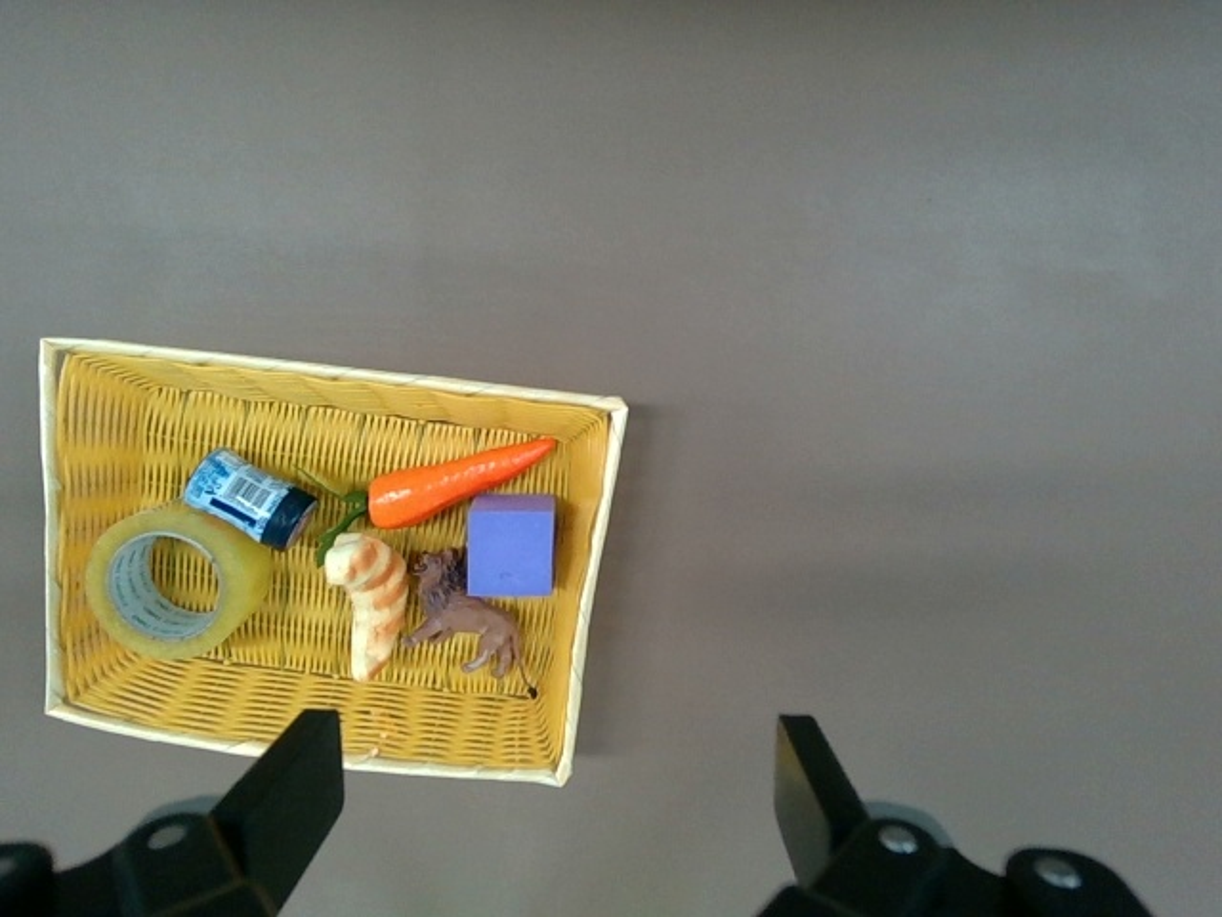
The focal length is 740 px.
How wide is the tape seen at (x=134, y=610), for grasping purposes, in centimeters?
11.7
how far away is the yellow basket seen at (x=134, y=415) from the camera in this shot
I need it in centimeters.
54.6
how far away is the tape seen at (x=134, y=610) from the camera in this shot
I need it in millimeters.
543
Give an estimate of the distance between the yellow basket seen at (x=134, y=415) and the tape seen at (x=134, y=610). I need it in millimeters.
145
